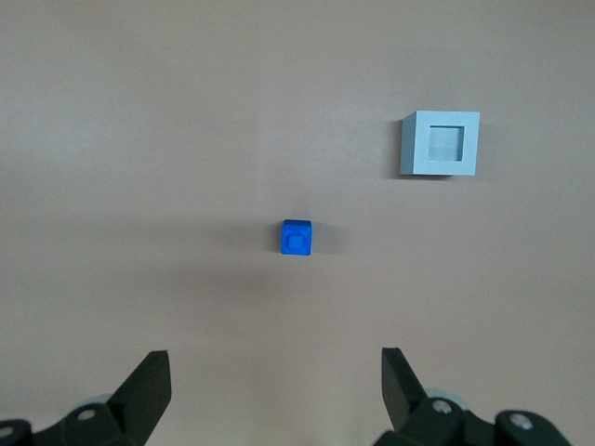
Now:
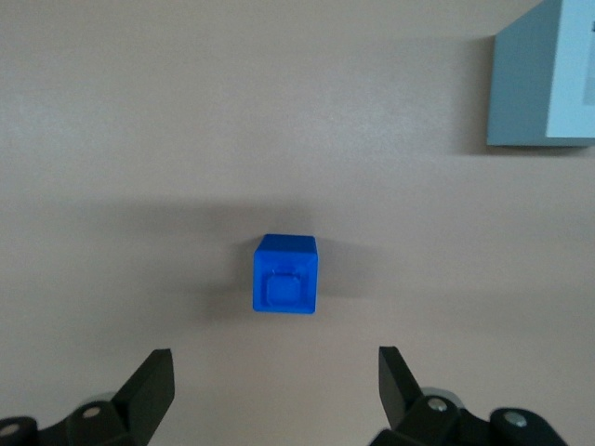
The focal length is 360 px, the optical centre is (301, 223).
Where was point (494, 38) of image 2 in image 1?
[401, 121]
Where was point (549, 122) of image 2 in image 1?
[414, 167]
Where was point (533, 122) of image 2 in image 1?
[410, 165]
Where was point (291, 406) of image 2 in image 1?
[298, 315]
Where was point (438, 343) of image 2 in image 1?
[377, 279]
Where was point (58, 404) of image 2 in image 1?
[170, 313]
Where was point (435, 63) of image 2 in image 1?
[372, 133]
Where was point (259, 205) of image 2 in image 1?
[282, 204]
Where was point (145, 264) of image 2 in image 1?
[221, 235]
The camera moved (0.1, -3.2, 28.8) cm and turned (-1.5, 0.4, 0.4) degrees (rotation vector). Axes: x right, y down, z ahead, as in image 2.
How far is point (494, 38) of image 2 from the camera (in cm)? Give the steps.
In image 1: (401, 121)
Lens distortion: small
Corrected for the turn = (401, 121) rotated by (1.5, -0.4, -0.4) degrees = (398, 110)
Disparity in x = 398 - 494 = -96 px
Pixels from centre = 398 - 301 = 97 px
Depth = (focal length * move right - pixels from centre * move ahead) / disparity = (360 * 0.1 - 97 * 28.8) / (-96) = (36 - 2793.6) / (-96) = -2757.6 / (-96) = 28.7 cm
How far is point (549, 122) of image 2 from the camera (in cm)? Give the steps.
In image 1: (414, 167)
Lens distortion: small
Corrected for the turn = (414, 167) rotated by (1.5, -0.4, -0.4) degrees = (411, 157)
Disparity in x = 411 - 549 = -138 px
Pixels from centre = 411 - 301 = 110 px
Depth = (focal length * move right - pixels from centre * move ahead) / disparity = (360 * 0.1 - 110 * 28.8) / (-138) = (36 - 3168) / (-138) = -3132 / (-138) = 22.7 cm
